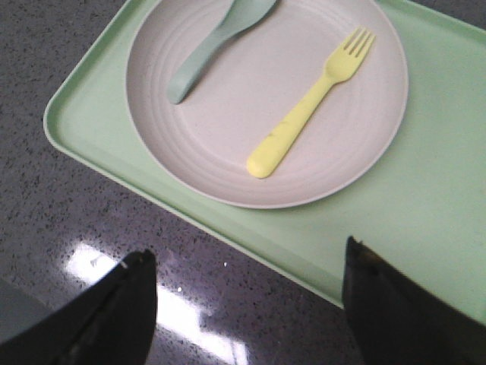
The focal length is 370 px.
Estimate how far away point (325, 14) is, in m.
0.339
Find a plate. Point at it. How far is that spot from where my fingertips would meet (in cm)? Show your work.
Where the fingertips would meet: pixel (250, 276), depth ≈ 11.7 cm
Plate: pixel (206, 160), depth ≈ 30.6 cm
Forward = object depth − fingertip depth = 30.6 − 11.7 = 18.9 cm
Right of the fingertips ≈ -3.1 cm
Down from the fingertips ≈ -4.3 cm
Straight-line distance = √(forward² + right² + down²) = √(18.9² + (-3.1)² + (-4.3)²) = 19.6 cm
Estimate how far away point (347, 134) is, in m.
0.307
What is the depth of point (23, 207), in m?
0.307
